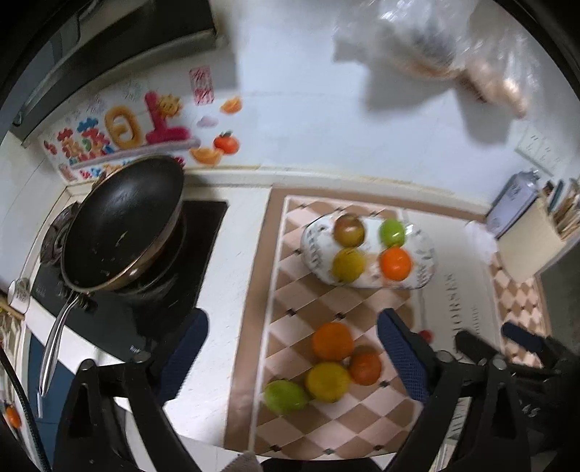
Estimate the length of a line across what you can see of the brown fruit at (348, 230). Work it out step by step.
Physical span ≈ 5.8 cm
Opposite edges: (333, 230), (365, 230)
Apparent span = 365 - 333 = 32 px
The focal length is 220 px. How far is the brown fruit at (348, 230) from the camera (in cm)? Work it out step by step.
Distance from the camera = focal length × physical span / apparent span = 220 × 5.8 / 32 = 39.9 cm
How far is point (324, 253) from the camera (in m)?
0.421
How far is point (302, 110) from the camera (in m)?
0.369
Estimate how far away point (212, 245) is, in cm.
43.5
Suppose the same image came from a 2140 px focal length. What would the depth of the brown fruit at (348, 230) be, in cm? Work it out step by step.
Distance from the camera = focal length × physical span / apparent span = 2140 × 5.8 / 32 = 387.9 cm
